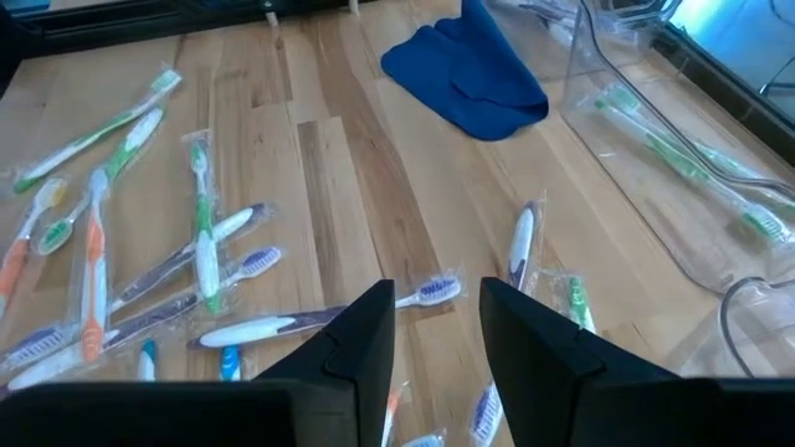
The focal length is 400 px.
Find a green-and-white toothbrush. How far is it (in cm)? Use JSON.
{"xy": [164, 85], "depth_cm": 42.9}
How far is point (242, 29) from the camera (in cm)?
51.3
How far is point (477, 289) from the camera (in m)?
0.286
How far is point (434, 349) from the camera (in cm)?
26.2
